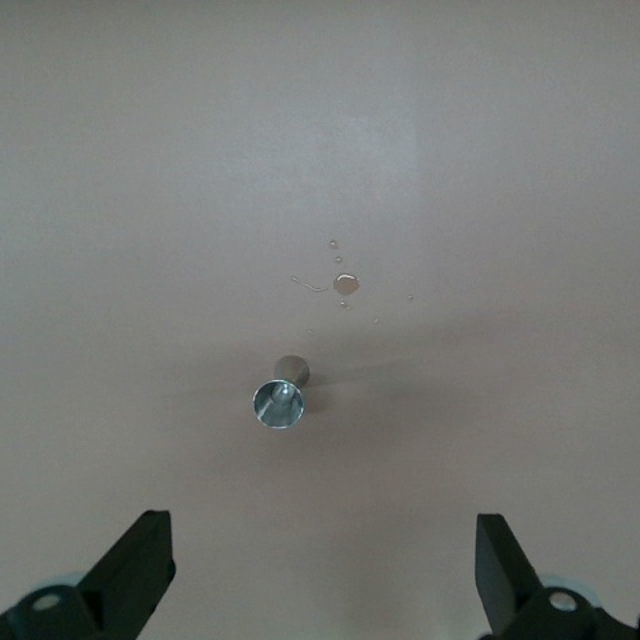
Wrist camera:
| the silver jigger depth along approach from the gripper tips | 34 centimeters |
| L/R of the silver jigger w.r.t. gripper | left |
